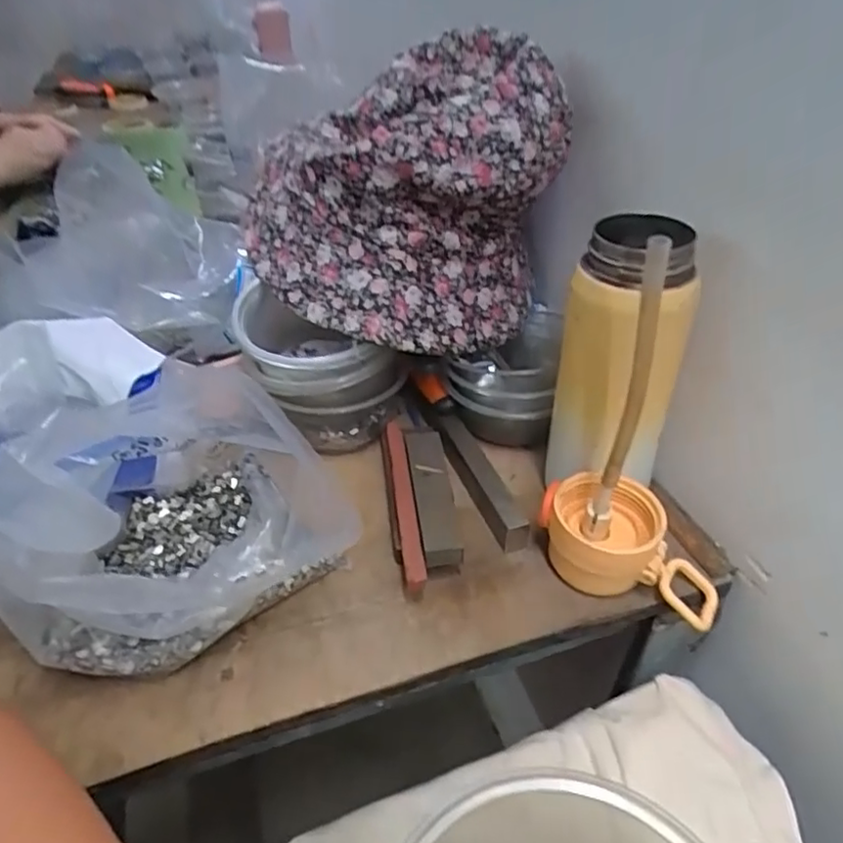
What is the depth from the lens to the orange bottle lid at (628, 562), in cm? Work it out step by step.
Edges: (540, 523), (709, 580)
Real span across the line of sight ~ 10.9 cm
Span in pixels = sqrt((709 - 540)**2 + (580 - 523)**2) = 178 px
Focal length ~ 630 px
Depth = focal length * real span / span in pixels = 630 * 10.9 / 178 = 38.6 cm
